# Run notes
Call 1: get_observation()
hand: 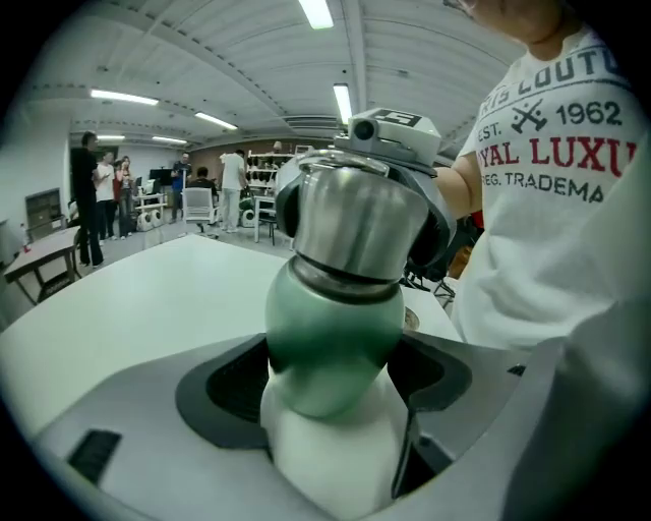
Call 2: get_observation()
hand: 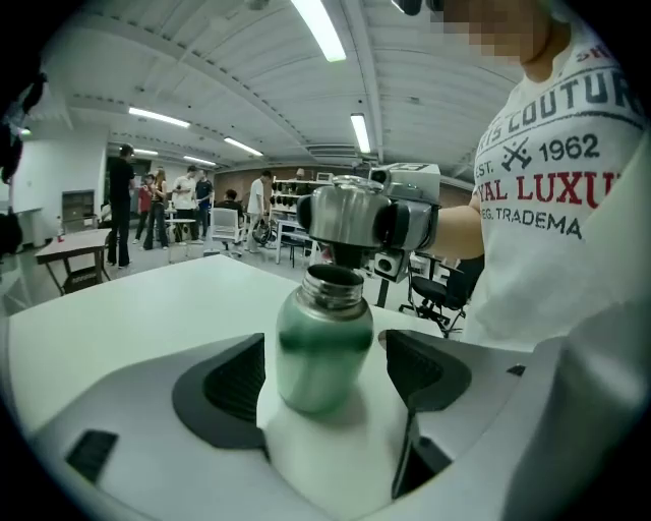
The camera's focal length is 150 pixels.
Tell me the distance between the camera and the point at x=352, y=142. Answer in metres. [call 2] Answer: ~3.08 m
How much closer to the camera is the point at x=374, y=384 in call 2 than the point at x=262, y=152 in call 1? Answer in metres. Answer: 3.56 m
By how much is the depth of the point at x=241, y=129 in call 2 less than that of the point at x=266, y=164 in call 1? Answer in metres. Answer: 0.82 m
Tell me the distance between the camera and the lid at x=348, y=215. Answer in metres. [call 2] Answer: ~0.07 m
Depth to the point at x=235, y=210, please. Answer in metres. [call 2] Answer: ~2.12 m
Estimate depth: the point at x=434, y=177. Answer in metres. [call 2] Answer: ~0.13 m
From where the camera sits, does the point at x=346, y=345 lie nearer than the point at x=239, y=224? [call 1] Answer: yep
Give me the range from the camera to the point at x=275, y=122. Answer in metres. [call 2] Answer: ~2.28 m
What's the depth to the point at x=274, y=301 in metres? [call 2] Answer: ~0.27 m
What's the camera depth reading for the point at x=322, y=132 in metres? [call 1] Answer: ~3.22 m
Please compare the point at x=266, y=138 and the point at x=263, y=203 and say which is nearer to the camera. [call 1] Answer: the point at x=263, y=203
